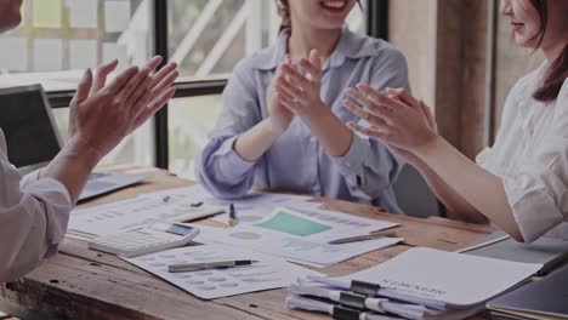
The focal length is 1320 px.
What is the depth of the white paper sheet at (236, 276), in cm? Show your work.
Endpoints: (150, 273), (320, 273)
True size ≈ 26.6 cm
Apparent size = 320 − 150 = 170 px
Distance from the camera = focal length × true size ÷ apparent size = 1320 × 26.6 ÷ 170 = 206.5 cm
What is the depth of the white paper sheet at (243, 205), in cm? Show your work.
Endpoints: (137, 196), (310, 200)
True size ≈ 34.1 cm
Apparent size = √((310 − 137)² + (200 − 196)²) = 173 px
Distance from the camera = focal length × true size ÷ apparent size = 1320 × 34.1 ÷ 173 = 260.2 cm
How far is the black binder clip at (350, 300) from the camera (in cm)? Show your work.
Endpoints: (339, 297), (365, 304)
True size ≈ 3.7 cm
Apparent size = √((365 − 339)² + (304 − 297)²) = 27 px
Distance from the camera = focal length × true size ÷ apparent size = 1320 × 3.7 ÷ 27 = 180.9 cm
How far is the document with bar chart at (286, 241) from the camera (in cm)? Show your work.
Endpoints: (197, 241), (402, 238)
True size ≈ 34.9 cm
Apparent size = √((402 − 197)² + (241 − 238)²) = 205 px
Distance from the camera = focal length × true size ÷ apparent size = 1320 × 34.9 ÷ 205 = 224.7 cm
